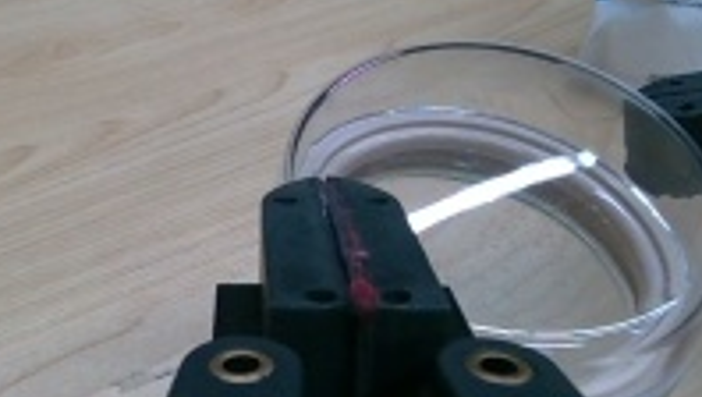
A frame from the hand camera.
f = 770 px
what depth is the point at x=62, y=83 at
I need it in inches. about 12.3 inches
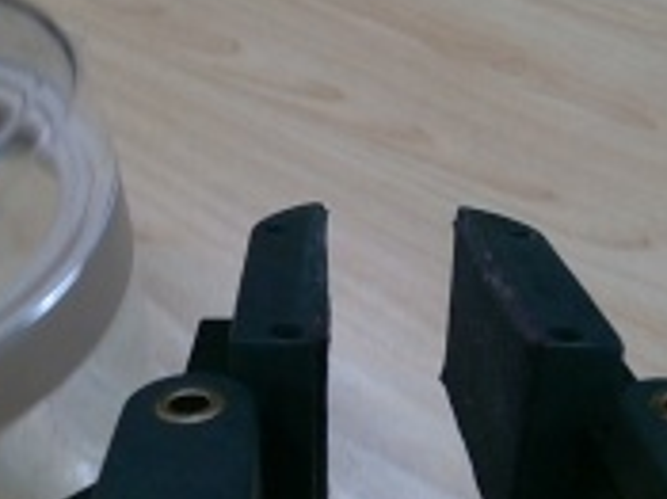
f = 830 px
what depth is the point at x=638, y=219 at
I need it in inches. about 10.3 inches
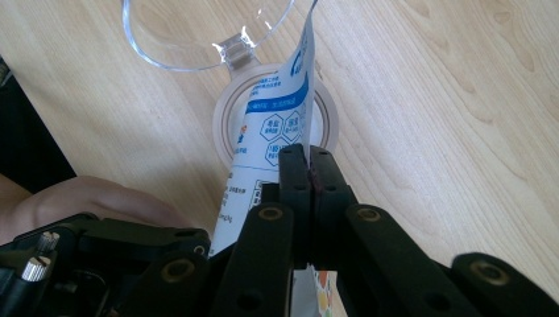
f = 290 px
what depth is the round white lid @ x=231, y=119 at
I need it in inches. about 7.1 inches
